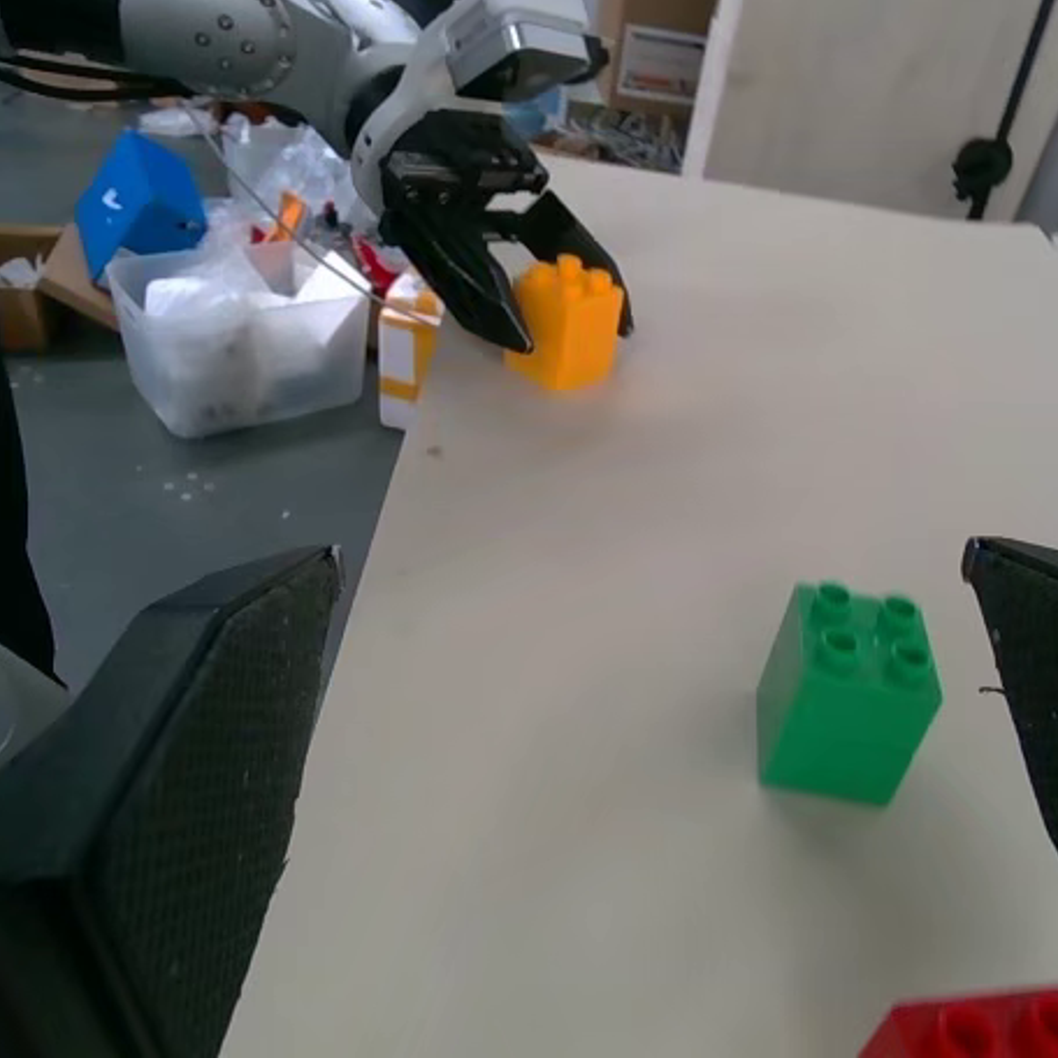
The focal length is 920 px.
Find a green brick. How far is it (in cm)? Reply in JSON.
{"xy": [850, 685], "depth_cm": 19.3}
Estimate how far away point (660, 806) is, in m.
0.206
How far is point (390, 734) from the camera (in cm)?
20.9
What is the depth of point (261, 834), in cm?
7.6
